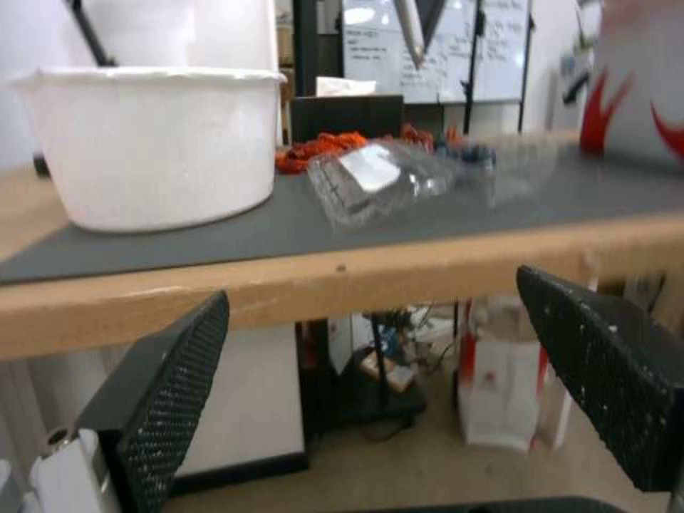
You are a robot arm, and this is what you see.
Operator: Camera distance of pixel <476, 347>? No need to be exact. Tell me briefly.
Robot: In this image, the depth of pixel <476, 347> is roughly 107 cm.
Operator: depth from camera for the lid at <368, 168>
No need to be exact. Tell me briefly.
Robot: Looking through the camera, the lid at <368, 168> is about 32 cm away.
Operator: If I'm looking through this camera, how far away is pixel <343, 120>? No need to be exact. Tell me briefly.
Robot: The estimated depth of pixel <343, 120> from the camera is 68 cm.
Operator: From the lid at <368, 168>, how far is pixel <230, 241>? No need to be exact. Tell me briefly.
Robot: Measured point to point, the lid at <368, 168> and pixel <230, 241> are 14 cm apart.
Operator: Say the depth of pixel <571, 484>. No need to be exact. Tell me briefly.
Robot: Relative to the camera, pixel <571, 484> sits at a depth of 103 cm.
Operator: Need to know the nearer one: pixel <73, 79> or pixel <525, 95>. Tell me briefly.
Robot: Comparing pixel <73, 79> with pixel <525, 95>, the nearer to the camera is pixel <73, 79>.
